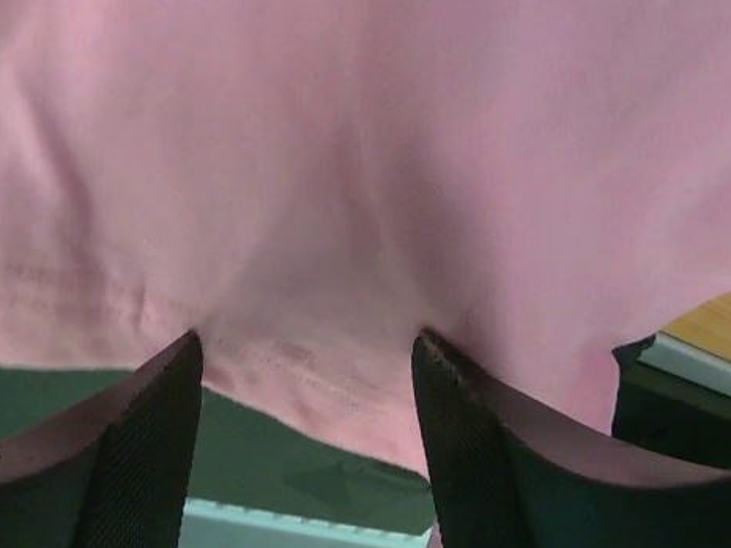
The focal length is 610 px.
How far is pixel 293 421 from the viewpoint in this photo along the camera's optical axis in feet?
0.536

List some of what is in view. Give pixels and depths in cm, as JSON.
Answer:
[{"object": "pink t-shirt", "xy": [337, 134], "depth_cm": 11.9}]

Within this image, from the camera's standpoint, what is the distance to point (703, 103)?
128 millimetres

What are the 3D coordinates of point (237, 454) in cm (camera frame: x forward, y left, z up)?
(17.9, 3.8, -5.4)

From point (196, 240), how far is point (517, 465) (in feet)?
0.257

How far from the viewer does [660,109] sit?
127 mm

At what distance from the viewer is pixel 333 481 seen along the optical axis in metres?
0.197

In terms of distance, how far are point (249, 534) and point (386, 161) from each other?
153 millimetres

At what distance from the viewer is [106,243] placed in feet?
0.401

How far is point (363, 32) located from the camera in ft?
0.352

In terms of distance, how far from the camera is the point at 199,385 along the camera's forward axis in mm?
141

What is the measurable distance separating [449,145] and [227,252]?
0.051 metres

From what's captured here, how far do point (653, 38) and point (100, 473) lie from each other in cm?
11.9

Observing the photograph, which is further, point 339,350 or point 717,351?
point 717,351

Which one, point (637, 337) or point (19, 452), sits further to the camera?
point (637, 337)

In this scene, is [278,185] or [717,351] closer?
[278,185]

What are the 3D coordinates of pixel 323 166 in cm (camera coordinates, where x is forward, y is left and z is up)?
(12.3, 0.8, 2.2)

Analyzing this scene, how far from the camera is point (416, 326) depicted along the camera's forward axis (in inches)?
5.90
